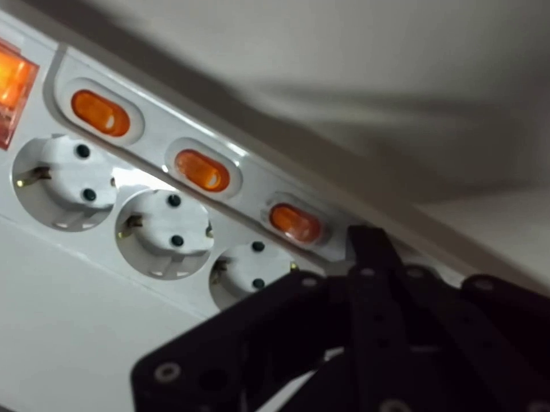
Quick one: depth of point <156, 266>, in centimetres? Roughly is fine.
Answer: Point <156, 266> sits about 18 centimetres away.
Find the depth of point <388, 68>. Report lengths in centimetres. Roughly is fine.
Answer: Depth: 18 centimetres.
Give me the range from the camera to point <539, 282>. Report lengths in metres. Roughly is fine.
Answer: The camera is 0.22 metres from point <539, 282>.
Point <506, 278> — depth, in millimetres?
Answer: I'd say 216 millimetres.
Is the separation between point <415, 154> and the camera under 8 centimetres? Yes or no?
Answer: No.
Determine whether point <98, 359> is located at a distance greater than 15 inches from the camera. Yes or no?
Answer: No.
